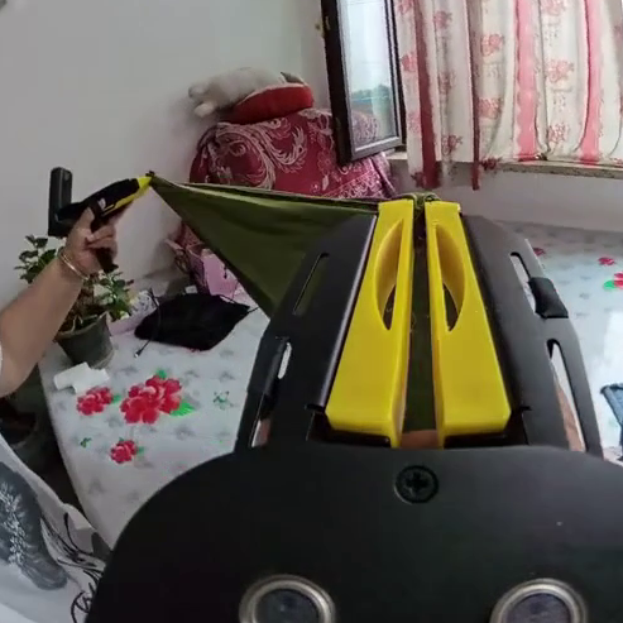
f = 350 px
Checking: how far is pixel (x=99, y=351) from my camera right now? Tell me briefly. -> About 46 inches.
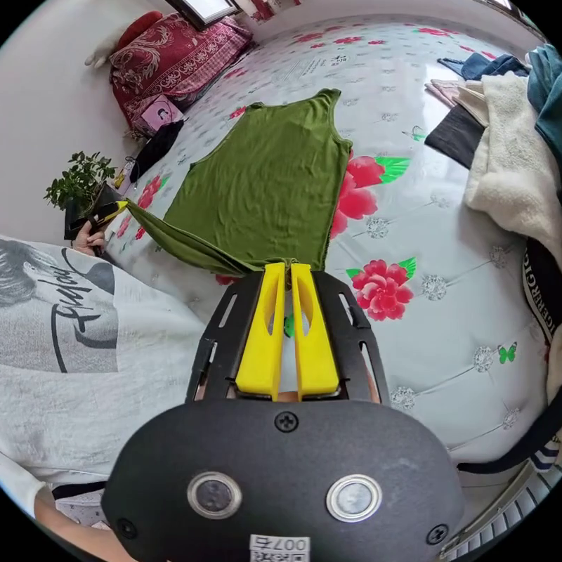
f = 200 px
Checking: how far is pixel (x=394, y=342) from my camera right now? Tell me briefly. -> About 8 inches.
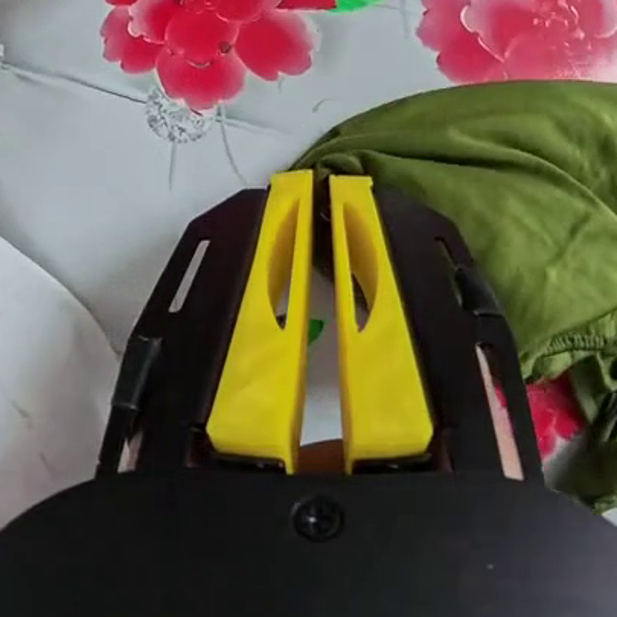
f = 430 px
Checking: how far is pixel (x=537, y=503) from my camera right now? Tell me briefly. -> About 2 inches.
